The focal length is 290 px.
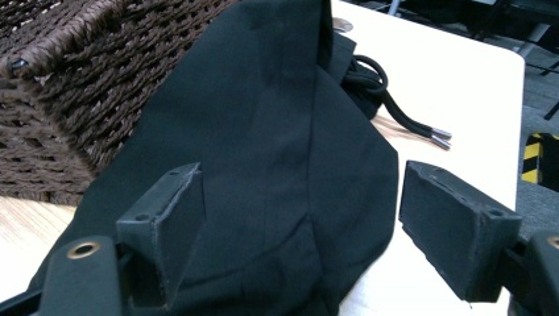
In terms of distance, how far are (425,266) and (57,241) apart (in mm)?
250

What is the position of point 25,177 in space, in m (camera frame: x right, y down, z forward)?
(-0.177, 0.014, 0.199)

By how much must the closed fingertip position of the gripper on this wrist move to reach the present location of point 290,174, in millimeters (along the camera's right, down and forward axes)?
(0, 6, 101)

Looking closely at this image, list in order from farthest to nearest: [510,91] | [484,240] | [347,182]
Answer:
[510,91]
[347,182]
[484,240]

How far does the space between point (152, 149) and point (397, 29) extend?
0.38m

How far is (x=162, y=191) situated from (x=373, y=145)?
19.2 centimetres

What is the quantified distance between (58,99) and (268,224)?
0.14 meters

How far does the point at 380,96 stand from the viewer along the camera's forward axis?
0.26 meters

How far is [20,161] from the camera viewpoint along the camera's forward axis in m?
0.19

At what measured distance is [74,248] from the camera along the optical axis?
0.06 meters

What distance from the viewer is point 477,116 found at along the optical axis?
0.995 feet

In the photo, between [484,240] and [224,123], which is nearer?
[484,240]

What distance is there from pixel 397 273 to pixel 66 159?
232mm

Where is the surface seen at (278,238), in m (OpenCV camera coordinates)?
(0.000, 0.052, 0.185)

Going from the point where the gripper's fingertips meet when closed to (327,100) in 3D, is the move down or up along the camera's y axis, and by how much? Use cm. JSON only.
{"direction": "up", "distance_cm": 5.3}

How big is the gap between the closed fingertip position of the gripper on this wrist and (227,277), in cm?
9.7

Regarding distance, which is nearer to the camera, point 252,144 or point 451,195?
point 451,195

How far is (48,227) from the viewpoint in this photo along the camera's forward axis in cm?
20.1

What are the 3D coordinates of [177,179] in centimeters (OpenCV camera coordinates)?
(-3.0, 0.7, 8.5)

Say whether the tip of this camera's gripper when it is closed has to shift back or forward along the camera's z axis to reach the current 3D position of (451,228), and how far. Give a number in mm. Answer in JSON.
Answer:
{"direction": "back", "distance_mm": 38}

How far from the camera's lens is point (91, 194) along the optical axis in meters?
0.20

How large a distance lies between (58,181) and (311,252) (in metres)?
0.18

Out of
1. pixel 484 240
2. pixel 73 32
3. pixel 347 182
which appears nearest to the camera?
pixel 484 240

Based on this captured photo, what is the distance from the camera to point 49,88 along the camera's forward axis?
152 mm

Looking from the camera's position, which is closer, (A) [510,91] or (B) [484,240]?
(B) [484,240]

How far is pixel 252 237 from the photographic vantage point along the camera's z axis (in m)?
0.19

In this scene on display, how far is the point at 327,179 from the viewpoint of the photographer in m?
0.21
